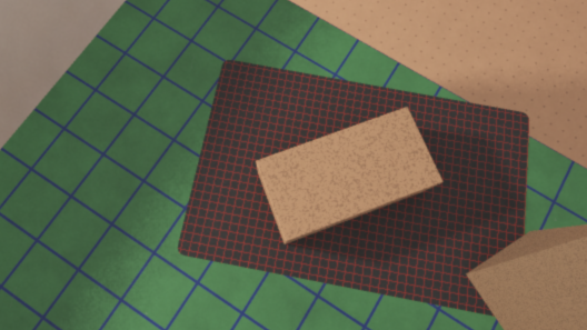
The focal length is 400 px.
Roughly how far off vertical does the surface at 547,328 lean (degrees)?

Approx. 32°.

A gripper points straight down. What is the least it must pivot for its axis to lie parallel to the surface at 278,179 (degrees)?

Approx. 90°.

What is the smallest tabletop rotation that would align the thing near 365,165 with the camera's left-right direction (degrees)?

Approx. 21°.

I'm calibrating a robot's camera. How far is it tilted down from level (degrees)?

Approx. 76°.

